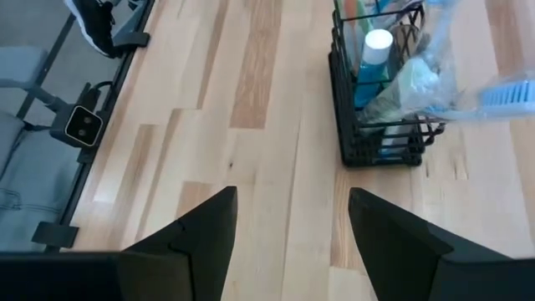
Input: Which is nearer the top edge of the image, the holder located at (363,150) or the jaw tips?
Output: The holder located at (363,150).
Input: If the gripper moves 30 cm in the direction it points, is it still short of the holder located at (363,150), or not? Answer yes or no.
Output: No.
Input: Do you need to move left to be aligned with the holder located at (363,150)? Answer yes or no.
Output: No.
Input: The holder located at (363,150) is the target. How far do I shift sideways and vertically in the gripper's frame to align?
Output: Right by 8.0 cm and down by 3.3 cm.
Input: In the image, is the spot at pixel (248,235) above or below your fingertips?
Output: Below.
